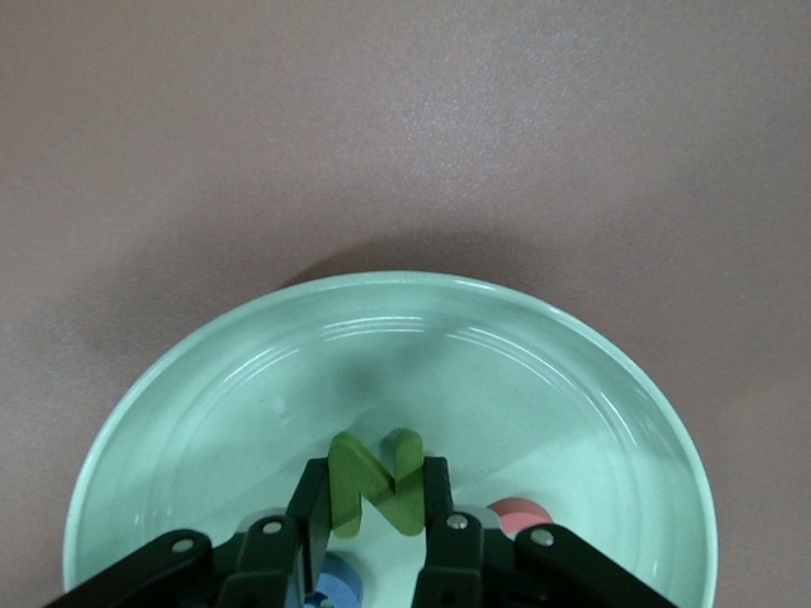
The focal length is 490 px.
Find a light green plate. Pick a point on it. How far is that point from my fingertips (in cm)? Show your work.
Where the fingertips would meet: pixel (376, 484), depth: about 16.4 cm
Light green plate: pixel (536, 411), depth: about 16.2 cm
Ahead = object depth - fingertip depth = 16.2 - 16.4 = -0.2 cm
Right of the fingertips: about 5.3 cm
Down from the fingertips: about -2.5 cm
Straight-line distance = sqrt(ahead^2 + right^2 + down^2) = sqrt((-0.2)^2 + 5.3^2 + (-2.5)^2) = 5.9 cm
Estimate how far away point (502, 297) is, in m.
0.133
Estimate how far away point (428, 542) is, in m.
0.111
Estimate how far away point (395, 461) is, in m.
0.149
